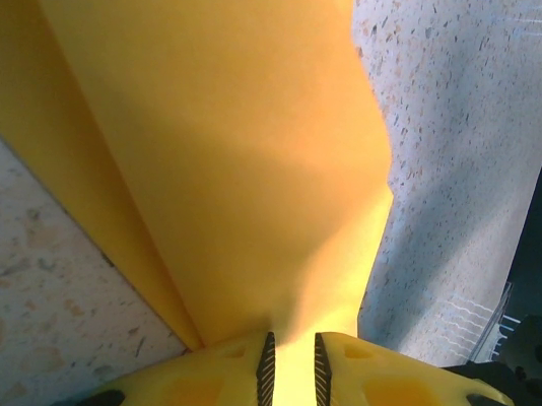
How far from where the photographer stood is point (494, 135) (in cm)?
23.6

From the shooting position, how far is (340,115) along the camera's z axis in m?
0.087

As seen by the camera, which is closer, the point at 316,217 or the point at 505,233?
the point at 316,217

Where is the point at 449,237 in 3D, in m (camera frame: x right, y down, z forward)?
(0.100, 0.019, 0.217)

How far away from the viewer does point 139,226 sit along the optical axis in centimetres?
6.2

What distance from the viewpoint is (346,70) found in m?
0.084

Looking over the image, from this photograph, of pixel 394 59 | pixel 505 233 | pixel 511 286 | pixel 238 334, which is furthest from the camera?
pixel 511 286

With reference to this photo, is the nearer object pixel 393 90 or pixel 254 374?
pixel 254 374

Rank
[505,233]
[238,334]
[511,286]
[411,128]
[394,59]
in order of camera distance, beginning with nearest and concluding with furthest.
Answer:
[238,334] < [394,59] < [411,128] < [505,233] < [511,286]

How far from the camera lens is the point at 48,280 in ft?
0.180

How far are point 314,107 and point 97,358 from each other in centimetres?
6.0

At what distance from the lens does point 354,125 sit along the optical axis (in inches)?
3.61

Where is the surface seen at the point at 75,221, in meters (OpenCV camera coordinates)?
(-0.027, 0.003, 0.055)

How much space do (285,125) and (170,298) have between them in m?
0.038

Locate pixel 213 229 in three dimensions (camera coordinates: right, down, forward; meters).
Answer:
(-0.010, 0.005, 0.071)

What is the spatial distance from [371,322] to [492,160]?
15.9 centimetres

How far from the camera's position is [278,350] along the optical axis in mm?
95

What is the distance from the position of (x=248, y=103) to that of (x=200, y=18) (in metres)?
0.015

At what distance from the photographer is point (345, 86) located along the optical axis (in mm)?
85

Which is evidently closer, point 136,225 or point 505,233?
point 136,225

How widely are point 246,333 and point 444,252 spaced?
0.168 metres

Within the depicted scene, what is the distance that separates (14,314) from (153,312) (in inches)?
0.88

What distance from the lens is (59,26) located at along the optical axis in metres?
0.047
